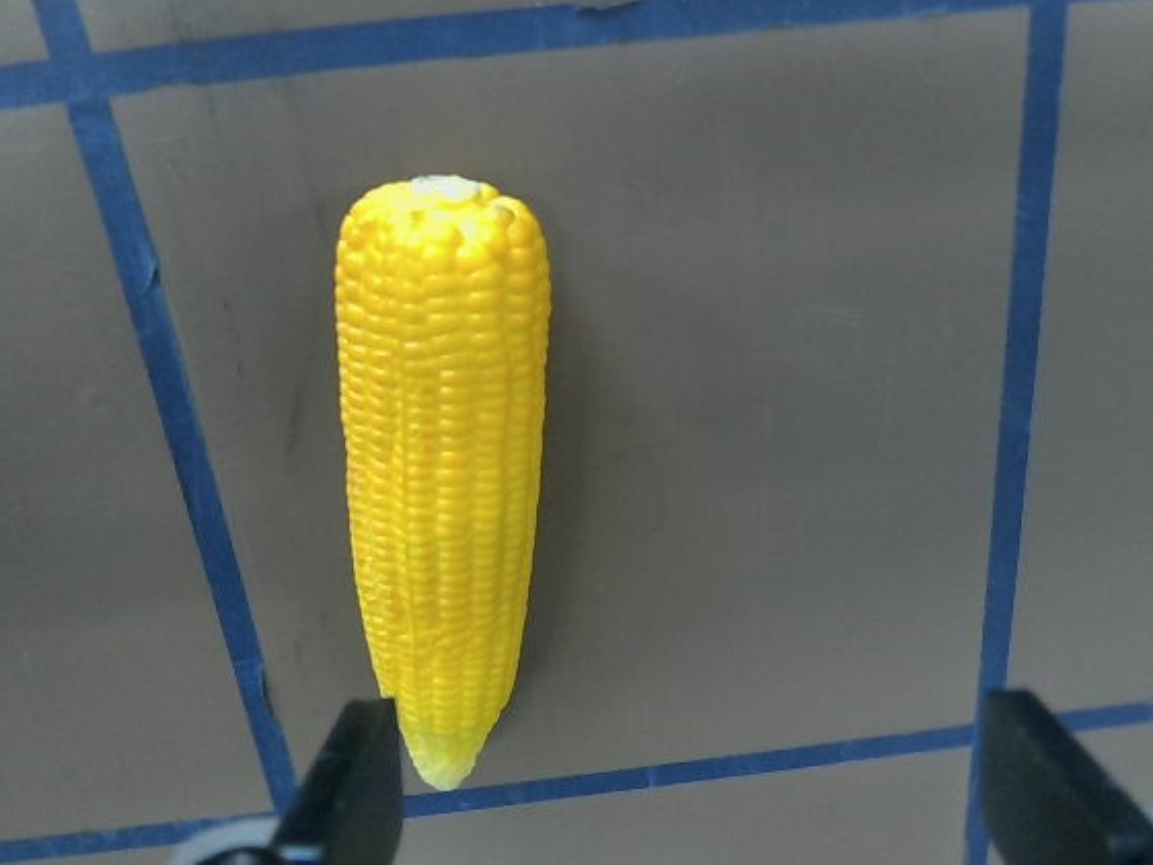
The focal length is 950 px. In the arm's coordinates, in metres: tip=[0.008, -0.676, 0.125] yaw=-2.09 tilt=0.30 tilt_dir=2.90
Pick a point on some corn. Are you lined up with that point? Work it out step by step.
Corn: at (444, 298)
Where the gripper would land: (614, 415)
Gap right in the picture: about -0.042 m
Gap up in the picture: about 0.051 m
Picture right, in the arm's axes = (cos(yaw), sin(yaw)) = (cos(-2.09), sin(-2.09)) = (-0.496, -0.868)
Picture up, in the arm's axes = (-sin(yaw), cos(yaw)) = (0.868, -0.496)
Move = gap right * picture right + gap up * picture up = -0.042 * (-0.496, -0.868) + 0.051 * (0.868, -0.496) = (0.065, 0.011) m
Target = tip + move = (0.008, -0.676) + (0.065, 0.011) = (0.073, -0.665) m
Length of the move = sqrt(0.065^2 + 0.011^2) = 0.066 m
Lined up (within 0.02 m)? 0.066 >= 0.02, so no
